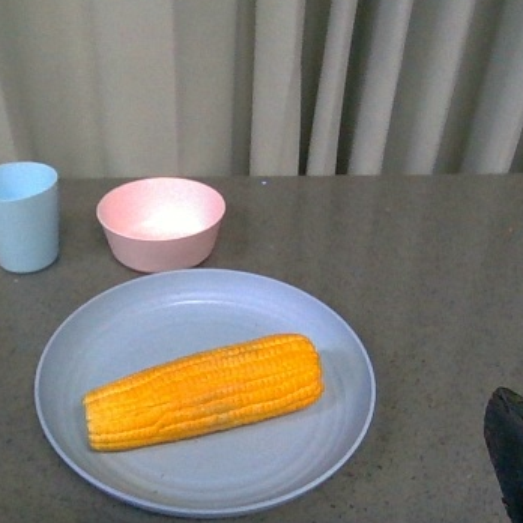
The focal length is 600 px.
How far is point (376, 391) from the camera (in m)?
0.423
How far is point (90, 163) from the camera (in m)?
0.737
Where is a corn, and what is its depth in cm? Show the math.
Position in the image: (257, 379)
Edges: (87, 422), (319, 364)
Size in the image = √((319 - 87)² + (422 - 364)²) = 239 px
Actual size ≈ 14.9 cm
Depth = focal length · actual size / size in the image = 600 · 14.9 / 239 = 37.4 cm
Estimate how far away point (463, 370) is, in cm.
44.1
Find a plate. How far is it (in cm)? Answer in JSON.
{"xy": [154, 319], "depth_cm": 47.7}
